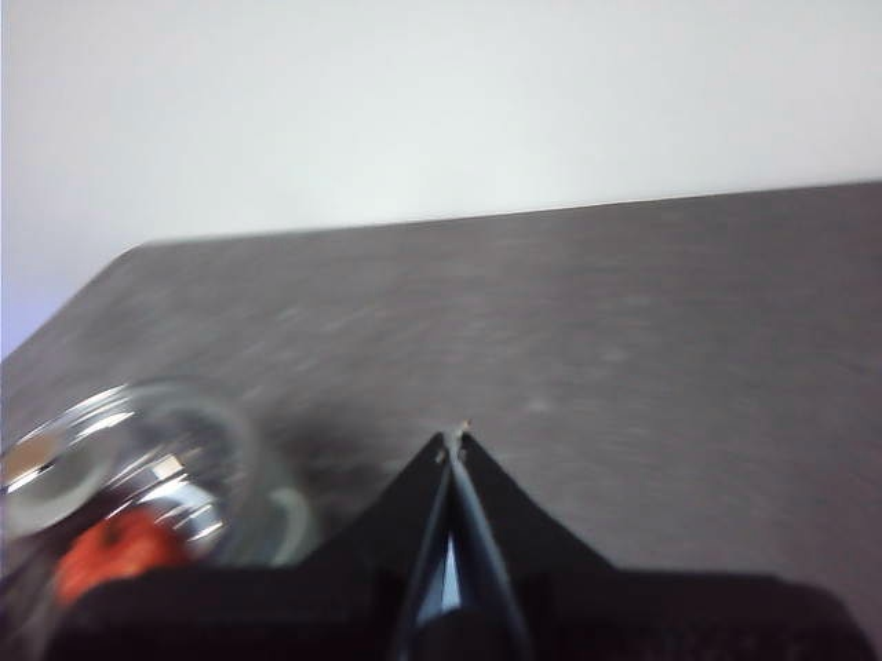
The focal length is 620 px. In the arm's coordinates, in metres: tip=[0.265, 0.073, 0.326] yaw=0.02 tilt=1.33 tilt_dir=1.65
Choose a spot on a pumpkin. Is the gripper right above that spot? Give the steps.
Pumpkin: at (117, 546)
Going straight down, the gripper lands: below the image
Gap right in the image ≈ -0.268 m
Gap up in the image ≈ 0.158 m
Image right, in the arm's axes = (cos(yaw), sin(yaw)) = (cos(0.02), sin(0.02)) = (1.000, 0.020)
Image up, in the arm's axes = (-sin(yaw), cos(yaw)) = (-0.020, 1.000)
Move = gap right × image right + gap up × image up = -0.268 × (1.000, 0.020) + 0.158 × (-0.020, 1.000) = (-0.271, 0.153) m
Target = tip + move = (0.265, 0.073) + (-0.271, 0.153) = (-0.006, 0.226) m
Distance to move = √((-0.271)² + 0.153²) = 0.311 m
Lined up (within 0.02 m)? 0.311 ≥ 0.02, so no
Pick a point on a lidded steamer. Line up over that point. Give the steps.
Lidded steamer: at (139, 468)
Going straight down, the gripper lands: below the image
Gap right in the image ≈ -0.298 m
Gap up in the image ≈ 0.244 m
Image right, in the arm's axes = (cos(yaw), sin(yaw)) = (cos(0.02), sin(0.02)) = (1.000, 0.020)
Image up, in the arm's axes = (-sin(yaw), cos(yaw)) = (-0.020, 1.000)
Move = gap right × image right + gap up × image up = -0.298 × (1.000, 0.020) + 0.244 × (-0.020, 1.000) = (-0.303, 0.238) m
Target = tip + move = (0.265, 0.073) + (-0.303, 0.238) = (-0.038, 0.311) m
Distance to move = √((-0.303)² + 0.238²) = 0.385 m
Lined up to begin with (within 0.02 m)? 0.385 ≥ 0.02, so no
